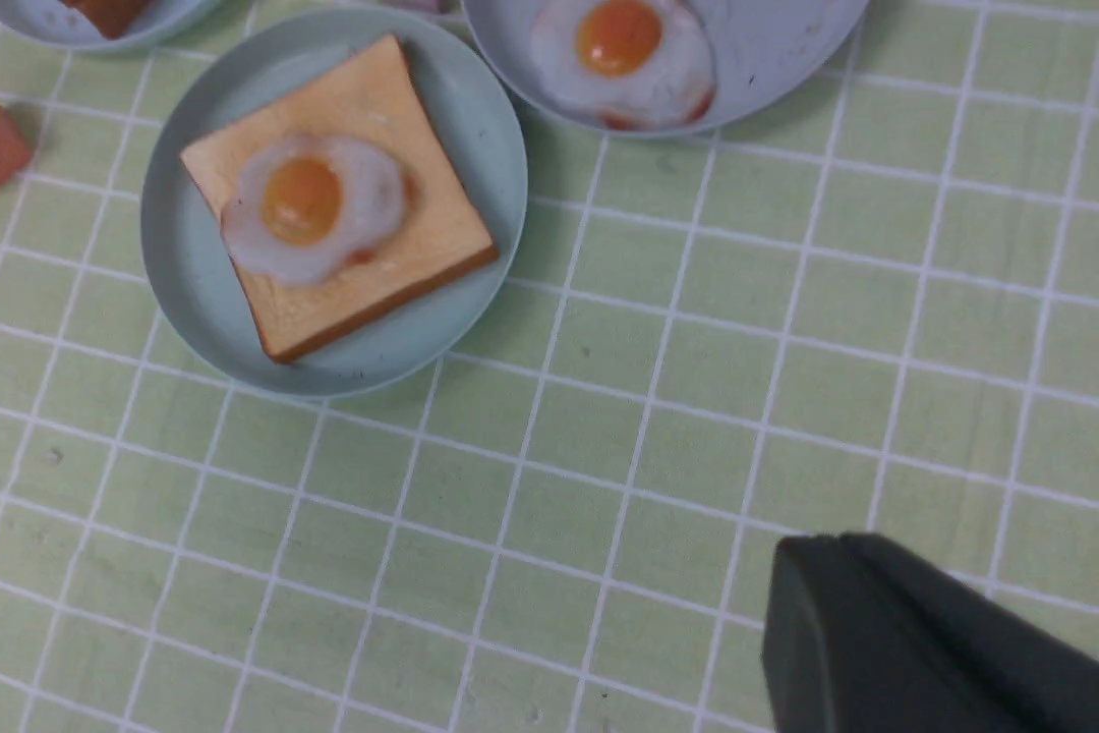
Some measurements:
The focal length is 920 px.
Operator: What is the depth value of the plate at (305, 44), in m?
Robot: 0.453 metres.
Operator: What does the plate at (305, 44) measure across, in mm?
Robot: About 189 millimetres.
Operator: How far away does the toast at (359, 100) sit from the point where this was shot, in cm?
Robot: Estimated at 42.9 centimetres.
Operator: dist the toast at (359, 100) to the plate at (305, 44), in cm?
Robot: The distance is about 5.1 centimetres.
